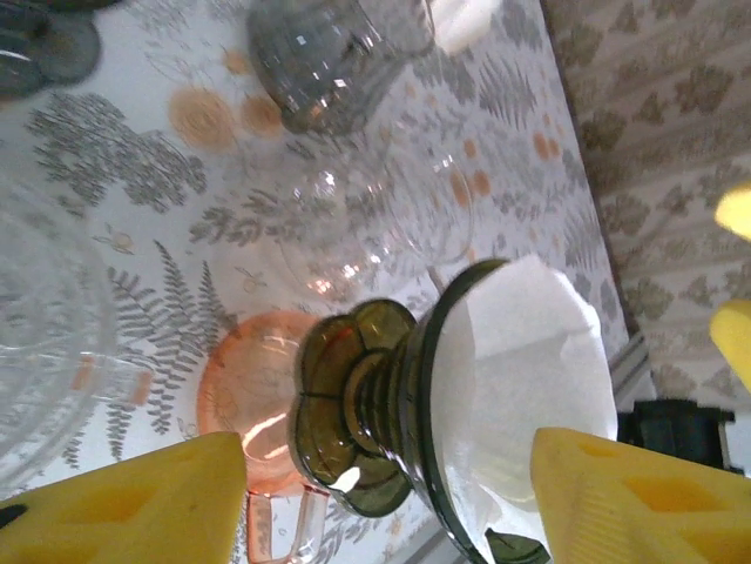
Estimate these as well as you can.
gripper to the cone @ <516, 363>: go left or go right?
right
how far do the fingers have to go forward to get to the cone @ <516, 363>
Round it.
5cm
